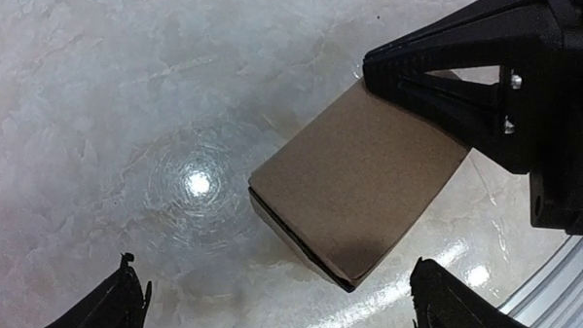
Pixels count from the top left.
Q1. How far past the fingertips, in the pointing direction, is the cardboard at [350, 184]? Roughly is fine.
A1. 4 centimeters.

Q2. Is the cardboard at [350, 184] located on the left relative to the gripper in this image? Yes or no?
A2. No.

